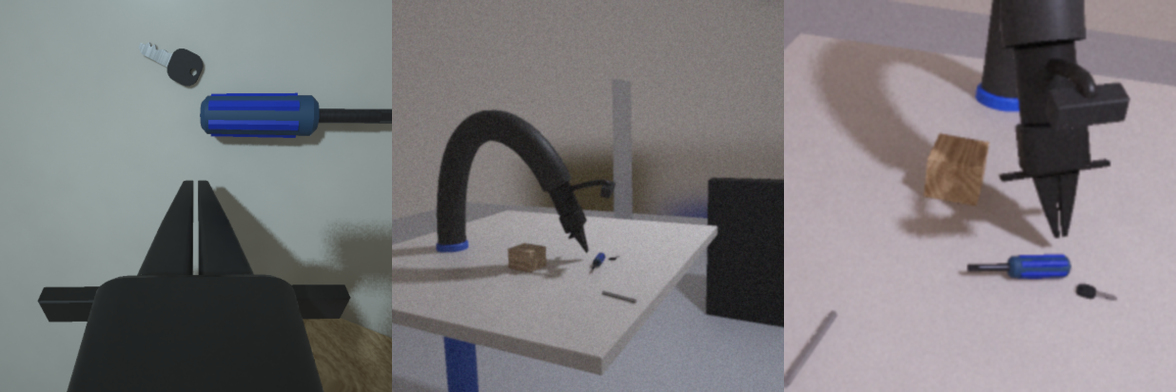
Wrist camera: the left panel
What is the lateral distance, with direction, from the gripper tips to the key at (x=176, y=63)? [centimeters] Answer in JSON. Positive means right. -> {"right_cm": -1.0}
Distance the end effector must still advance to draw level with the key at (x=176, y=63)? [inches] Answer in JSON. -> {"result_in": 1.5}
